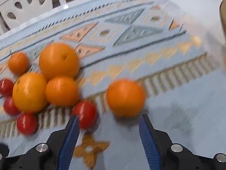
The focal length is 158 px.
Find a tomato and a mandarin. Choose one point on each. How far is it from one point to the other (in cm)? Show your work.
Tomato: pixel (85, 114), depth ≈ 15.8 cm
Mandarin: pixel (125, 97), depth ≈ 14.5 cm
Gap across the image ≈ 4.3 cm
Depth gap = 15.8 - 14.5 = 1.3 cm
Total distance = sqrt(gap across the image^2 + depth gap^2) = sqrt(4.3^2 + 1.3^2) = 4.5 cm
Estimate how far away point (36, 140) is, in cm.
17.3
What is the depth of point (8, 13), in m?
0.622
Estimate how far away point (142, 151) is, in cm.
13.8
